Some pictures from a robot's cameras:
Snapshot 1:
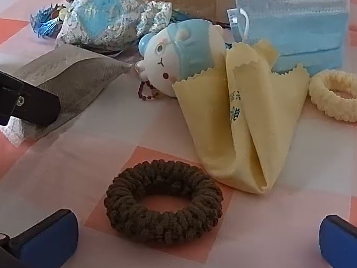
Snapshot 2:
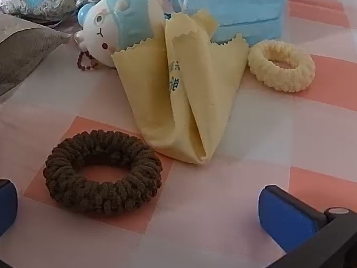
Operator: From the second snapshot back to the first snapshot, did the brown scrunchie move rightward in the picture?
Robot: yes
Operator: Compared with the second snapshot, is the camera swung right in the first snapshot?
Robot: no
